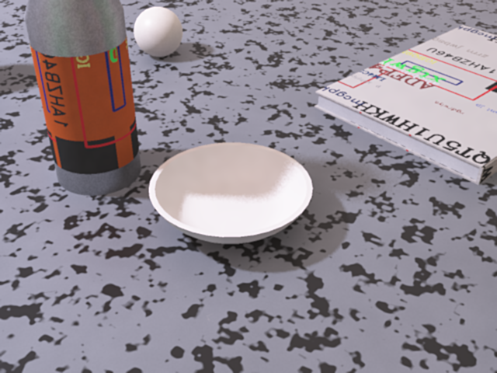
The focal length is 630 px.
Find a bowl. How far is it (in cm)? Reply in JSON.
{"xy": [231, 192], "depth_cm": 36.2}
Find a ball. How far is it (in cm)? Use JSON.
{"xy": [158, 31], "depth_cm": 49.9}
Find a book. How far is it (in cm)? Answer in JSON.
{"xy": [429, 102], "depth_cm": 43.6}
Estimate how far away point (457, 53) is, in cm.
50.5
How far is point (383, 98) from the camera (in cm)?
44.0
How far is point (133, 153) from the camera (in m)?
0.368
